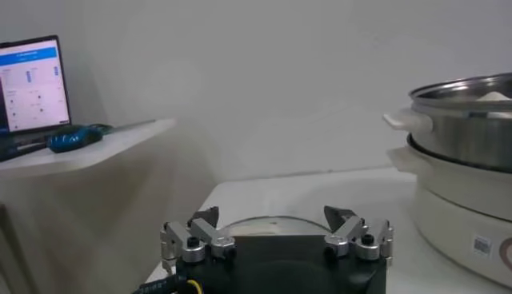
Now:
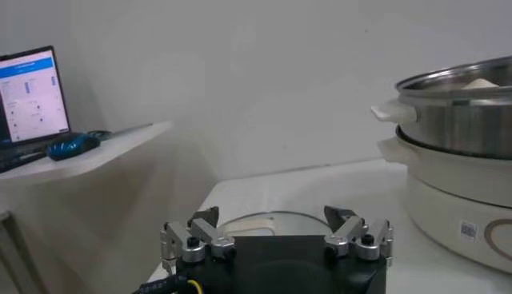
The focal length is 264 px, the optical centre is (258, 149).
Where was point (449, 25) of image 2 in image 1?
[460, 36]
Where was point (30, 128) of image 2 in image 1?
[29, 118]
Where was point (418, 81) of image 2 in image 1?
[432, 91]
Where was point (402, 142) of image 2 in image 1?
[415, 152]
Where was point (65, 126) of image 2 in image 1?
[65, 118]
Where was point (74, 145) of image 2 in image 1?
[75, 138]
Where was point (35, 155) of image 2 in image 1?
[34, 146]
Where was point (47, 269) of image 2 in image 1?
[38, 263]
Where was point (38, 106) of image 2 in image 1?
[38, 96]
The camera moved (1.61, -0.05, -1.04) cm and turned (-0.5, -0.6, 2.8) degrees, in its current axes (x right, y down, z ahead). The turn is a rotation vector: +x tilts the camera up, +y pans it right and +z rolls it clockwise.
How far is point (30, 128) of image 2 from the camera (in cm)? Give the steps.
In image 1: (29, 118)
Lens distortion: small
Without the rotation = (29, 118) rotated by (0.5, 0.6, -2.8) degrees = (32, 127)
Shift in x = 32 - 30 = 2 px, too small to triangulate
Depth ~ 70.8 cm
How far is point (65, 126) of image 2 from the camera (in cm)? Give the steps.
In image 1: (65, 118)
Lens distortion: small
Without the rotation = (65, 118) rotated by (0.5, 0.6, -2.8) degrees = (68, 125)
Shift in x = 68 - 65 = 3 px, too small to triangulate
Depth ~ 69.9 cm
